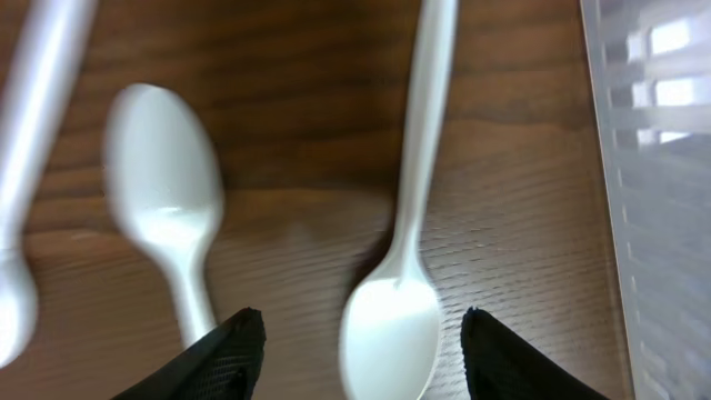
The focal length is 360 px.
Could you tell me how far to the left or right the spoon at x=163, y=188 is from the fingers?
6.9 centimeters to the left.

Give the distance from the end effector fingertips to the white utensil at x=56, y=31.
~13.9 centimeters.

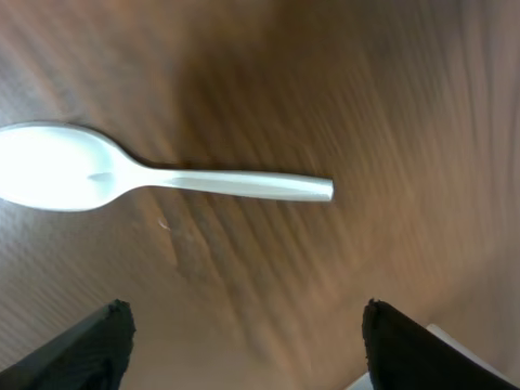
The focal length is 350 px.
Could you tell me how far to the left or right the white spoon at x=50, y=166 is from the fingers?
8.1 centimeters to the left.

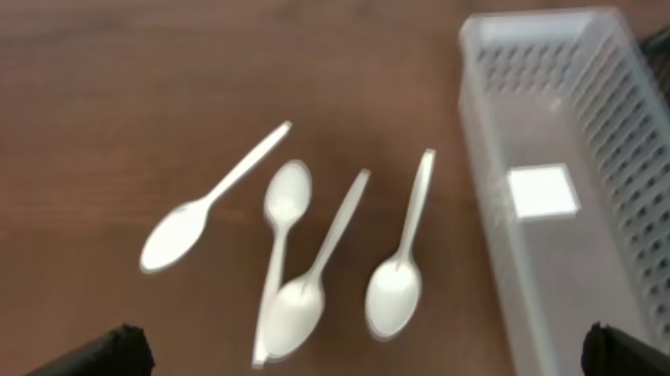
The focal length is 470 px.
Could you tell me how far to the left or right the white spoon at x=295, y=308 is from the fingers?
4.8 centimeters to the left.

